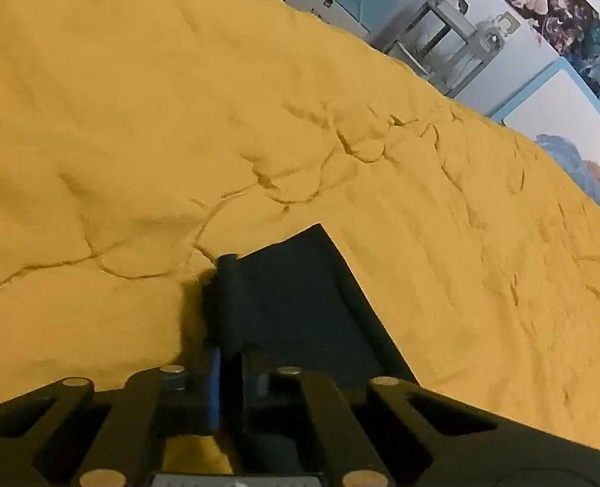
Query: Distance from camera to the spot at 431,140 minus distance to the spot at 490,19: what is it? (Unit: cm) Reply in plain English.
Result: Around -107.5 cm, I think.
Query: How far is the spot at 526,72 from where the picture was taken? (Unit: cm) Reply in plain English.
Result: I'd say 153.0 cm.
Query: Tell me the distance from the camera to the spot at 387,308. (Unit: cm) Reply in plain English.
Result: About 28.0 cm.
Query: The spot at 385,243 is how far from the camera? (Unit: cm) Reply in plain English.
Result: About 31.9 cm.
